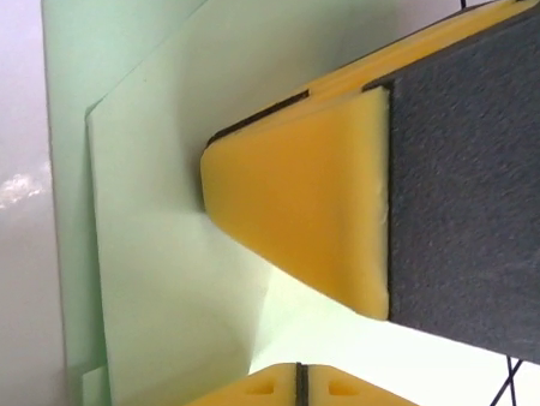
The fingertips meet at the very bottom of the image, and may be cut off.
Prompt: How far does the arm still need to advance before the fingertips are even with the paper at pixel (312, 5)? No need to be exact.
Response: 5 cm

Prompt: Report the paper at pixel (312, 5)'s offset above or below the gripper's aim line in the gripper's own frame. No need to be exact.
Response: up 7 cm

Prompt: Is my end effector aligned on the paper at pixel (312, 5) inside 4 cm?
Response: nope

